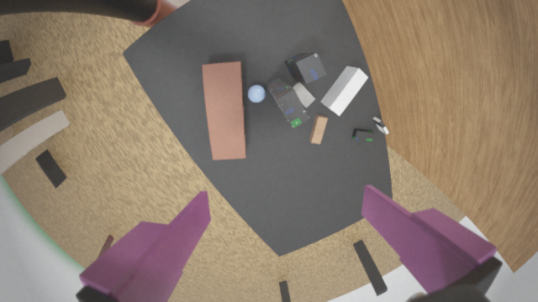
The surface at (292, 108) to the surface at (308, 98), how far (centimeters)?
17.9 cm
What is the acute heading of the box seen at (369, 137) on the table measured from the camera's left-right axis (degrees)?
6 deg
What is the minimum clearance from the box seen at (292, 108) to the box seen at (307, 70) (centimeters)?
3.1 cm
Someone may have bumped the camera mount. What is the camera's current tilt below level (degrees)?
62 deg
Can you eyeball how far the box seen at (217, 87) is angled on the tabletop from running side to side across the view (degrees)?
89 deg
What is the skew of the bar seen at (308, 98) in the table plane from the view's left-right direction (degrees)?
44 deg
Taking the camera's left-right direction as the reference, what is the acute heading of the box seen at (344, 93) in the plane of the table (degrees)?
55 deg
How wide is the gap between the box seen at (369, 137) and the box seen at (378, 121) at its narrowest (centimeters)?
2.3 cm
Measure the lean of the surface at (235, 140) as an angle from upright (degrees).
90 deg
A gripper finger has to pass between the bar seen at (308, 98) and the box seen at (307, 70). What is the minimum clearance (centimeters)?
1.4 cm
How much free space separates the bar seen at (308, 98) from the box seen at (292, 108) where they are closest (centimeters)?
0.9 cm
